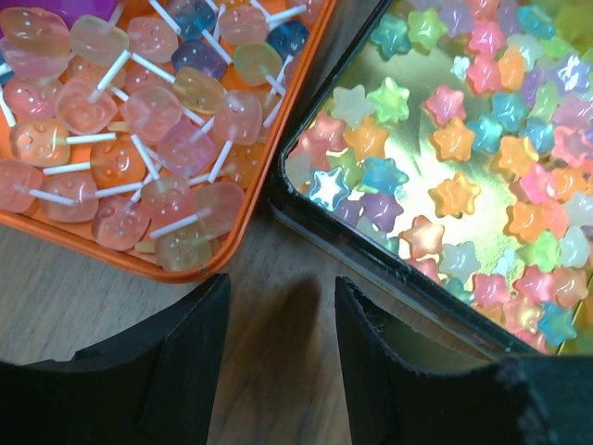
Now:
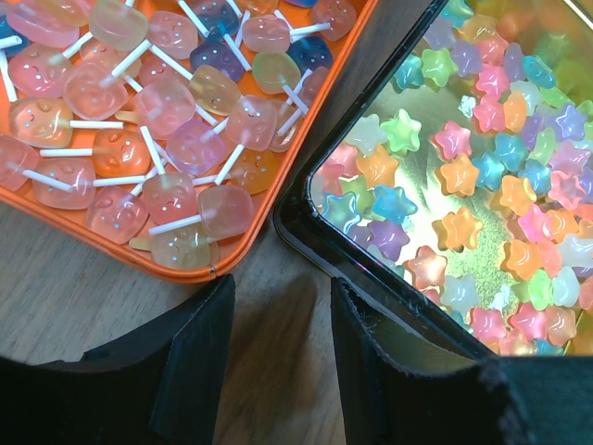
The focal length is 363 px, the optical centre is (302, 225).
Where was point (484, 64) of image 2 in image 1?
[476, 21]
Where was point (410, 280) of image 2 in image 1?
[407, 250]
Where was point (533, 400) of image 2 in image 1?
on the gripper
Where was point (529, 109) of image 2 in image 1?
[528, 64]
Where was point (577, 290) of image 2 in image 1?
[587, 250]
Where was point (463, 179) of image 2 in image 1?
[458, 144]
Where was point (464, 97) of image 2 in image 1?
[457, 58]
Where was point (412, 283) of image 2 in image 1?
[409, 253]
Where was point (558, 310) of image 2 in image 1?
[567, 271]
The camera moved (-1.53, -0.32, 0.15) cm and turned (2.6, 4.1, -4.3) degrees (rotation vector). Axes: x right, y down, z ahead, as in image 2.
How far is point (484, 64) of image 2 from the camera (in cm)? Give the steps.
In image 1: (476, 21)
Lens distortion: small
Without the rotation = (476, 21) rotated by (-2.6, -4.1, 4.3) degrees = (455, 60)
Parallax in x = 455 - 484 = -29 px
Pixels from centre = 455 - 302 = 153 px
Depth = (focal length * move right - pixels from centre * move ahead) / parallax = (363 * (-1.53) - 153 * 0.15) / (-29) = (-555.39 - 22.95) / (-29) = -578.34 / (-29) = 19.9 cm
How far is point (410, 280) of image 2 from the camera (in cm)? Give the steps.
In image 1: (407, 250)
Lens distortion: small
Without the rotation = (407, 250) rotated by (-2.6, -4.1, 4.3) degrees = (377, 273)
Parallax in x = 377 - 410 = -33 px
Pixels from centre = 377 - 302 = 75 px
Depth = (focal length * move right - pixels from centre * move ahead) / parallax = (363 * (-1.53) - 75 * 0.15) / (-33) = (-555.39 - 11.25) / (-33) = -566.64 / (-33) = 17.2 cm
